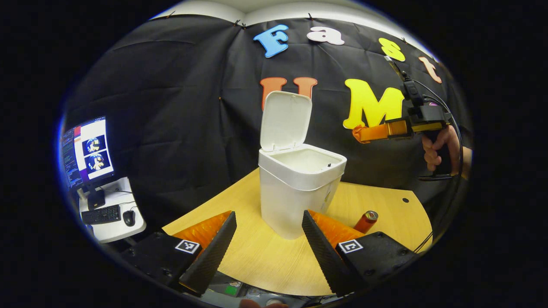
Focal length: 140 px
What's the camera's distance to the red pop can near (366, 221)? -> Close to 30 centimeters.
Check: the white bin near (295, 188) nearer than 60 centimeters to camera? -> Yes
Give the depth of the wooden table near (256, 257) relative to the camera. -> It's about 27 centimeters away.
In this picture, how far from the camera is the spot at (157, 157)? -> Somewhere near 57 centimeters.
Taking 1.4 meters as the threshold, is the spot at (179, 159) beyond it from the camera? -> No
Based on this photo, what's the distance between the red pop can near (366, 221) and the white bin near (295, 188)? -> 28 centimeters or so.
